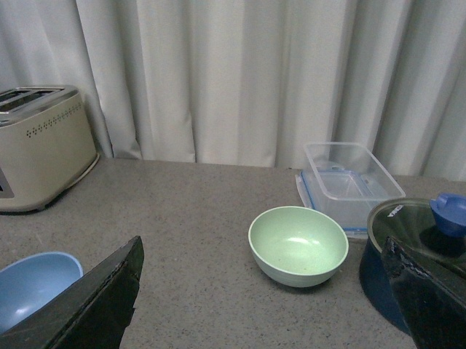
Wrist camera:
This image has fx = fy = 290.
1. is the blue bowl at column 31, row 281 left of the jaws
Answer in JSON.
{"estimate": true}
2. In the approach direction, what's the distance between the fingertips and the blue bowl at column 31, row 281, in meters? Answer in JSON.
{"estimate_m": 0.154}
